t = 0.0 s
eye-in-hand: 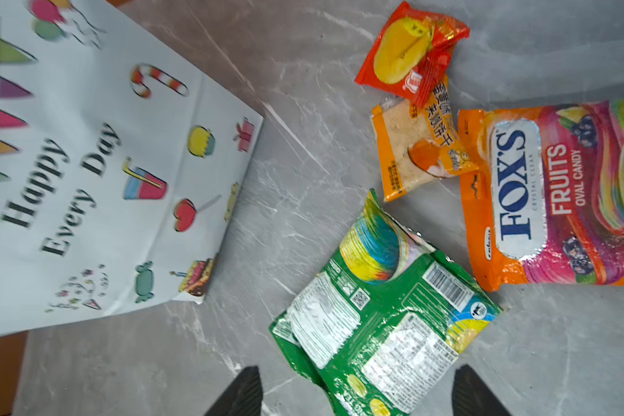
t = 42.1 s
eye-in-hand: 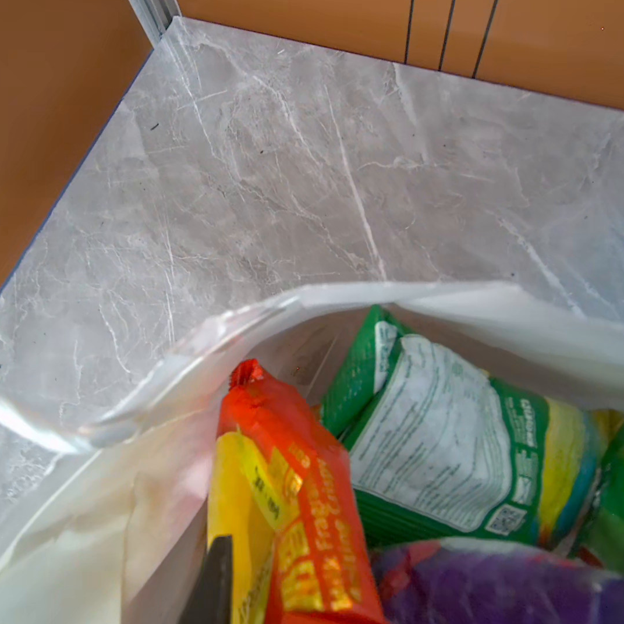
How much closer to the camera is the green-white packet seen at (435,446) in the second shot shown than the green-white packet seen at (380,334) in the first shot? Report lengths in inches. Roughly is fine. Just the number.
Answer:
5
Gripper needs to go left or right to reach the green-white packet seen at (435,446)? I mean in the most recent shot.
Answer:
right
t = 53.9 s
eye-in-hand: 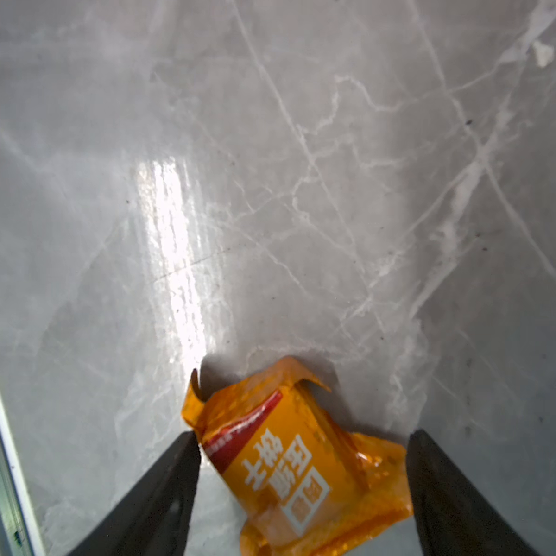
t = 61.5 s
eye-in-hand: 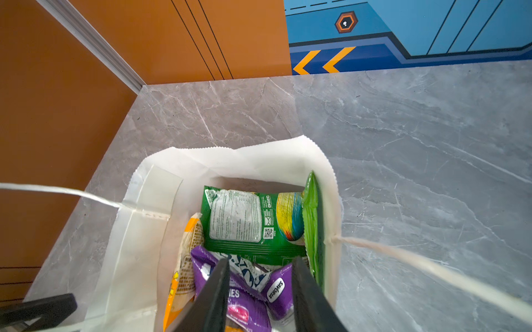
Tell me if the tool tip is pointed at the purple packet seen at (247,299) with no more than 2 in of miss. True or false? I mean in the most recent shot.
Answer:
False
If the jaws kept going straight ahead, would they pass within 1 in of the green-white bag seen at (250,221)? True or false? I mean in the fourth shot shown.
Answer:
False
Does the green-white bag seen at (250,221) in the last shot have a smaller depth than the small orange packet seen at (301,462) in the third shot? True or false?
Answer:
False
